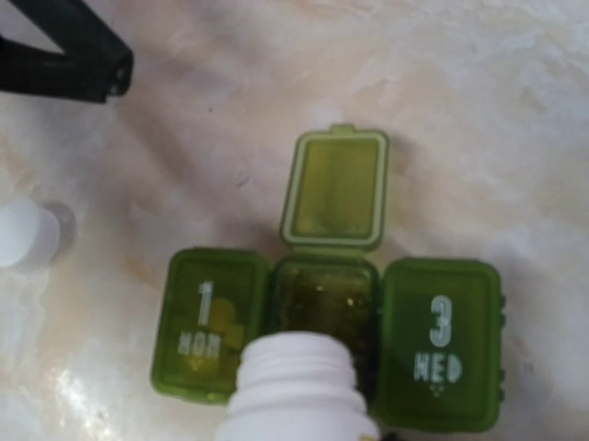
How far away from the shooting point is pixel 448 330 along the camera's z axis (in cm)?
10.5

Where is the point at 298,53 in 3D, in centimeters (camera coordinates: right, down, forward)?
(0.3, -6.6, 18.1)

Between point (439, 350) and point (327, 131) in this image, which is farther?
point (327, 131)

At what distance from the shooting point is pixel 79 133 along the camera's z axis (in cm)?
19.2

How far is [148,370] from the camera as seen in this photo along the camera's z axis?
0.14 meters

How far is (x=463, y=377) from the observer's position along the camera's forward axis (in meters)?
0.10

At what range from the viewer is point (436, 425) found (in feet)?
0.32

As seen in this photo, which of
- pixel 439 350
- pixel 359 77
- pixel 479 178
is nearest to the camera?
pixel 439 350

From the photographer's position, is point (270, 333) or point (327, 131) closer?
point (270, 333)

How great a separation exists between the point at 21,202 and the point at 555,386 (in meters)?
0.19

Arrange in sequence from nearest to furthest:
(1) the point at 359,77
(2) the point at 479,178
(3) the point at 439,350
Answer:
(3) the point at 439,350, (2) the point at 479,178, (1) the point at 359,77

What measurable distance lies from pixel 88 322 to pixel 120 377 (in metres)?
0.02

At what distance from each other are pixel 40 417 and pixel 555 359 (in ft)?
0.55

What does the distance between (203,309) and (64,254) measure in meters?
0.08

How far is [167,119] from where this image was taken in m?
0.18

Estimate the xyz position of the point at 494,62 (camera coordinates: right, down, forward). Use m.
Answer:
(0.075, -0.058, 0.159)

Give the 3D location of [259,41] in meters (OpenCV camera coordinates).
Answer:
(-0.013, -0.075, 0.188)

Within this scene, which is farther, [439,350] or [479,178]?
[479,178]

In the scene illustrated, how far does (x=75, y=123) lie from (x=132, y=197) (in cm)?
5.6

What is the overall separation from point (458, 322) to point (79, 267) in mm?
133

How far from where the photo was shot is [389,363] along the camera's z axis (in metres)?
0.10

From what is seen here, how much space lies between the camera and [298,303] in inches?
4.75

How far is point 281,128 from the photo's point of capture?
168 mm
